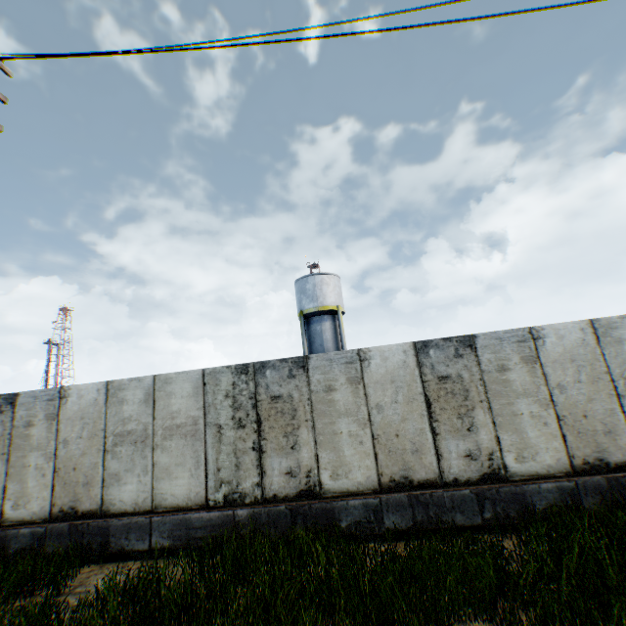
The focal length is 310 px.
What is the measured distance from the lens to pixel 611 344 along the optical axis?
6484 millimetres

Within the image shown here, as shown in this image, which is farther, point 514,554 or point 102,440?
point 102,440

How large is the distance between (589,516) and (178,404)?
7.98m

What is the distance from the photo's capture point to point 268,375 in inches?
283

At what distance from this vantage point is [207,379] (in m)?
7.32

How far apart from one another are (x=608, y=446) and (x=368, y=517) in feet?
16.0

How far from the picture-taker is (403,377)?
6.82 meters

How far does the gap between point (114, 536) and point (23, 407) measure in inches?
154

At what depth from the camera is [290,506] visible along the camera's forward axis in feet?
21.1

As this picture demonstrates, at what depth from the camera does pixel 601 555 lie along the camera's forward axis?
13.8ft

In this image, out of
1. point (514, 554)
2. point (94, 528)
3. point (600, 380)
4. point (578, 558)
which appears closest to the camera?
point (578, 558)

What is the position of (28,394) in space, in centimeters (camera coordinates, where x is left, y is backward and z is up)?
(705, -777, -203)

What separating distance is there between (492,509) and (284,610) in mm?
4421

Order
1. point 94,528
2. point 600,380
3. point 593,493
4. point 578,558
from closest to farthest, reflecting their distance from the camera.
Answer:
point 578,558, point 593,493, point 600,380, point 94,528

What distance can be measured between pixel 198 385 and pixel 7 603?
442cm

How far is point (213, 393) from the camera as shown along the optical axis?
7227 millimetres

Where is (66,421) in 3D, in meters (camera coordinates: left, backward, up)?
(5.91, -7.49, -2.59)

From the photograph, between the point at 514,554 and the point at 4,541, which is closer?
the point at 514,554

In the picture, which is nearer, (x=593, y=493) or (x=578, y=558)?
(x=578, y=558)

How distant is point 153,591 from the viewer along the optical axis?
14.5 feet

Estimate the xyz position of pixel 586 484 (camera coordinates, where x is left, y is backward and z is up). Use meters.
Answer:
(-5.18, -5.93, -3.25)

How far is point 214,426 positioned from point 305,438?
2.08 metres

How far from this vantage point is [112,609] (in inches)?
157
